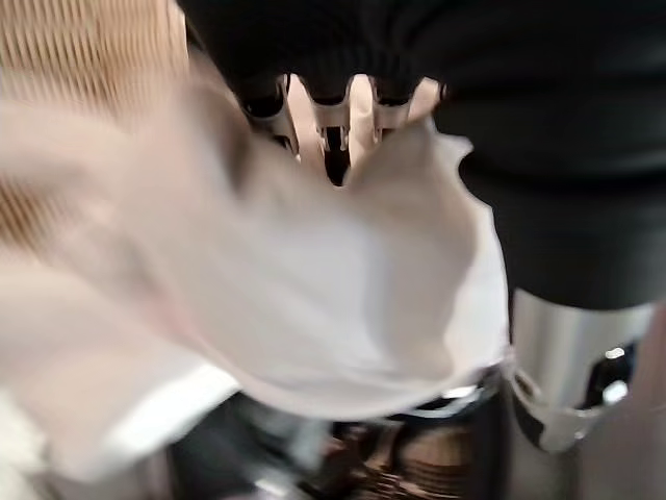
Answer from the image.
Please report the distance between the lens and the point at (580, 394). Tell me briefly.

Roughly 3.2 inches.

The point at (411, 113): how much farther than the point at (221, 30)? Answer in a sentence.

It's 3.4 inches farther away.

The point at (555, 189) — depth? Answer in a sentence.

Its depth is about 2.2 inches.

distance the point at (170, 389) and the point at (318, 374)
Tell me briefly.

Roughly 4.1 inches in a straight line.

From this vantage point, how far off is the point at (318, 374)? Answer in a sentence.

That's 5.1 inches.

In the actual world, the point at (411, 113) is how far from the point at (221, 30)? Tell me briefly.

4.2 inches

